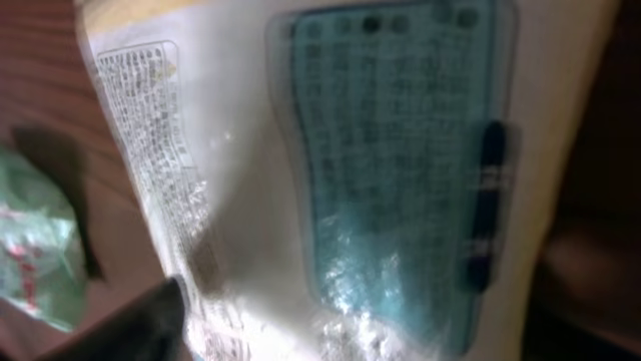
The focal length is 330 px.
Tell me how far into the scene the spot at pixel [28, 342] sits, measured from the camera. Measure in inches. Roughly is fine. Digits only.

16

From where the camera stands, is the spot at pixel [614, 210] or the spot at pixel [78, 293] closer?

spot at pixel [614, 210]

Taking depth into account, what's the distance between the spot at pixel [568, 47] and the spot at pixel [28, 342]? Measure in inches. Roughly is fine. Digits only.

23

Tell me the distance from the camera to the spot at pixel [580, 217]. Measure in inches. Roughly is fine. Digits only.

3

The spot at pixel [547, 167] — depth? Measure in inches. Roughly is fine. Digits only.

3

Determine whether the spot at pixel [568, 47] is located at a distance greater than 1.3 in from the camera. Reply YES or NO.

YES

